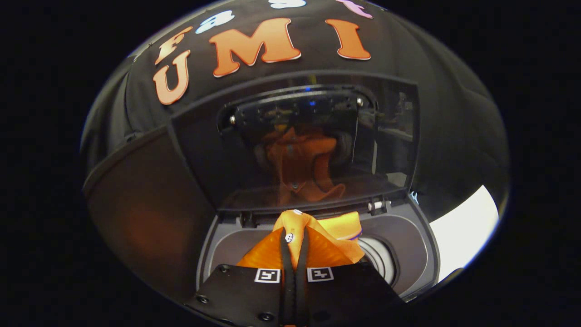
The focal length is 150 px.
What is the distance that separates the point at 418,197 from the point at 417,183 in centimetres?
16.3

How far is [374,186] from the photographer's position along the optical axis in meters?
0.210

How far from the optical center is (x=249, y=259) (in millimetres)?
83

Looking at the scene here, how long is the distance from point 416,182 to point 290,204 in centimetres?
96.2

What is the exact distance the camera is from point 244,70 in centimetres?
44.9

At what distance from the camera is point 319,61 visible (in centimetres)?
42.8

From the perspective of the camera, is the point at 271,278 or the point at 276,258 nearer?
the point at 271,278

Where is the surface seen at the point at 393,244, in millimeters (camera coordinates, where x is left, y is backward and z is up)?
(-177, -187, -151)

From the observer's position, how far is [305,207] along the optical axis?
0.234 metres

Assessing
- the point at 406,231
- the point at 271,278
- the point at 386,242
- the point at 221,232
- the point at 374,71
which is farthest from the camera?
the point at 374,71

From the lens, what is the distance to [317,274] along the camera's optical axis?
0.063 meters

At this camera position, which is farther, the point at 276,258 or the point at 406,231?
the point at 406,231

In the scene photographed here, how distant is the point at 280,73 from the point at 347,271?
645mm

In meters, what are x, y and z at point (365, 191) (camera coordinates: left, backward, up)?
(-0.112, -0.214, -0.040)

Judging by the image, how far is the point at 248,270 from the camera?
0.066m

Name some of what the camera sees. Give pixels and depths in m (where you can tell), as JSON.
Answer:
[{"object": "orange shirt", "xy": [313, 238]}, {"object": "lid", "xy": [295, 146]}, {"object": "dark panel", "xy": [145, 204]}, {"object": "washing machine", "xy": [408, 236], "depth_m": 0.161}]

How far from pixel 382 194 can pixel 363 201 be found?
0.036m

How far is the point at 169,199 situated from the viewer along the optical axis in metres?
0.198
